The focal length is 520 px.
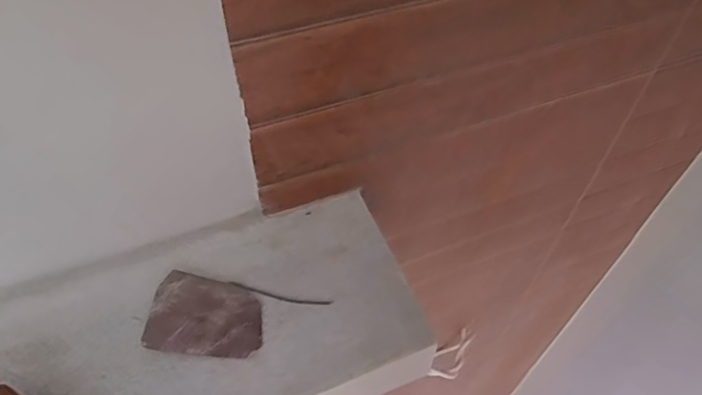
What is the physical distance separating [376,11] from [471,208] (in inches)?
14.99

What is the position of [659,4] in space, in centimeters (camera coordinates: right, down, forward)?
(32.1, -20.0, 53.7)

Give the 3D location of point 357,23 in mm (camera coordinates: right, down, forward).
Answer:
(5, -136, 403)

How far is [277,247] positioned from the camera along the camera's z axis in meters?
0.520

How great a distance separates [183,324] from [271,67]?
23.6 cm

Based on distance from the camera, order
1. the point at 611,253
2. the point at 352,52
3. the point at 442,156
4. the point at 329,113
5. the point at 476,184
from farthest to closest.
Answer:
the point at 611,253 > the point at 476,184 > the point at 442,156 > the point at 329,113 > the point at 352,52

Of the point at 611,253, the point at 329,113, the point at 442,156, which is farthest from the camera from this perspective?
the point at 611,253

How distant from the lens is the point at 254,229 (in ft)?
1.754

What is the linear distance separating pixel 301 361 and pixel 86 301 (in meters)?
0.212

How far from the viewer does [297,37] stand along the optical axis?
39.3 centimetres

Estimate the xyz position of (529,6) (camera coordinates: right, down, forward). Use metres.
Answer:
(0.160, -0.172, 0.465)

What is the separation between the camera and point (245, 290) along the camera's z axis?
1.600 feet

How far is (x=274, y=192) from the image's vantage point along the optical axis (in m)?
0.519

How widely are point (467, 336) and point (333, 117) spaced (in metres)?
0.723

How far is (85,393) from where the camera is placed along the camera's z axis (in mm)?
431

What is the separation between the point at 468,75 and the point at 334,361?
29.9 centimetres

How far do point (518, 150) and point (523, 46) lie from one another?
198mm

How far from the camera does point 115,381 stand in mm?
439

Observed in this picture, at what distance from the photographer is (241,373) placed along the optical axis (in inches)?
17.44

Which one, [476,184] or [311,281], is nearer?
[311,281]

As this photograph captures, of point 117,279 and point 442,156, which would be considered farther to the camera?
point 442,156

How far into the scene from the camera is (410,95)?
487 millimetres
